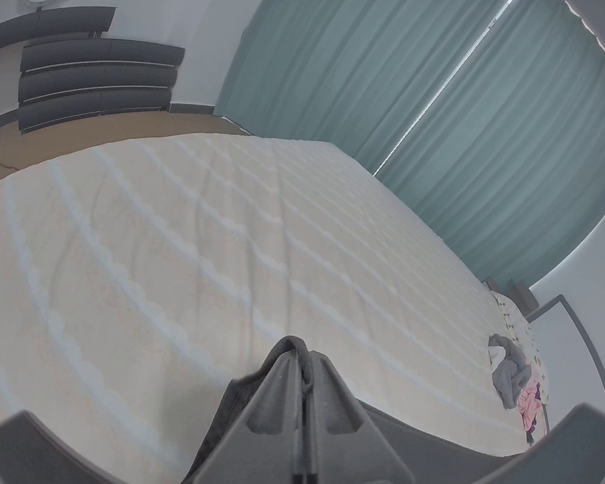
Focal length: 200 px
the surface at 353,86 camera distance:
48.6 inches.
measured depth of the surface at 425,118:
43.7 inches.
direct distance the surface at 425,118–the surface at 445,209:
25.7 inches.
farther from camera (the surface at 191,170 vs the surface at 388,208):
The surface at 388,208.
distance from camera to the surface at 445,209:
50.5 inches.
the surface at 147,277 ↔ the surface at 191,170 distance:
8.8 inches.
camera range to the surface at 272,263:
10.6 inches.
estimated depth of the surface at 147,277:
6.7 inches.
